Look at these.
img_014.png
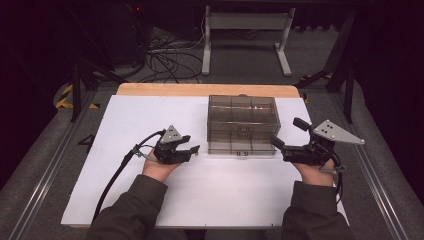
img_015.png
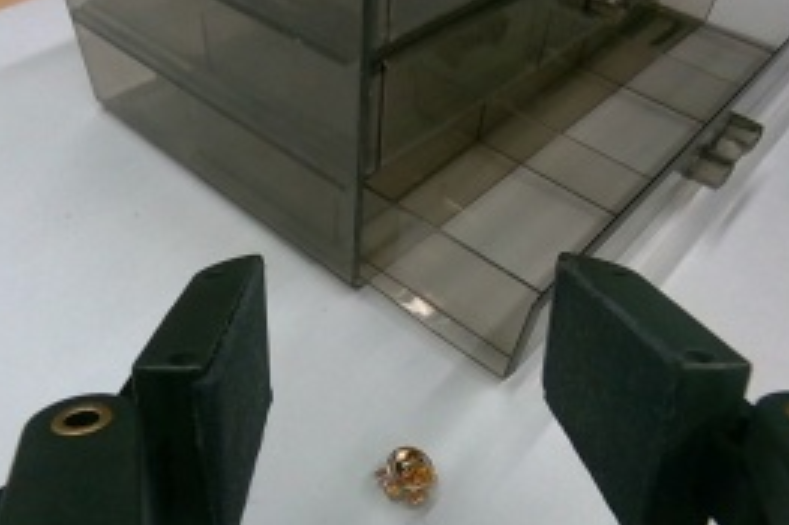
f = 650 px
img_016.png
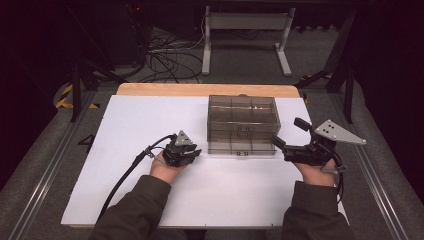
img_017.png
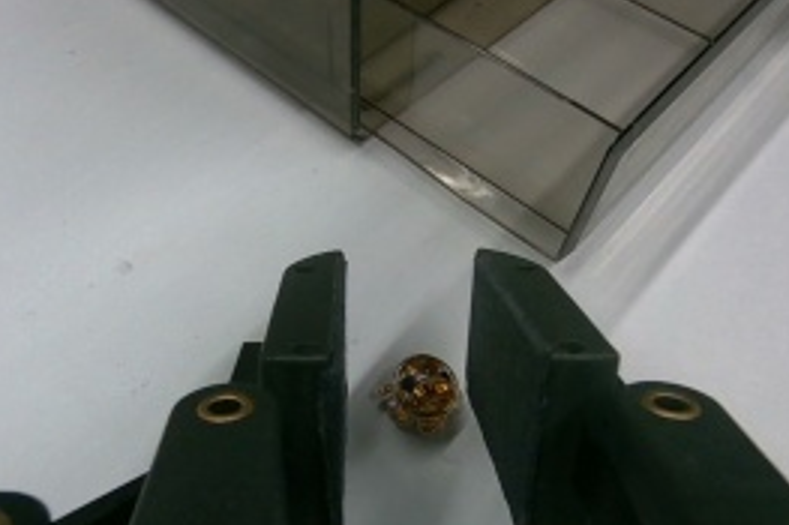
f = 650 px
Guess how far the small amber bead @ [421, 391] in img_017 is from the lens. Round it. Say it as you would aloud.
eleven centimetres
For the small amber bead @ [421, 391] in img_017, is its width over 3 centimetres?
no
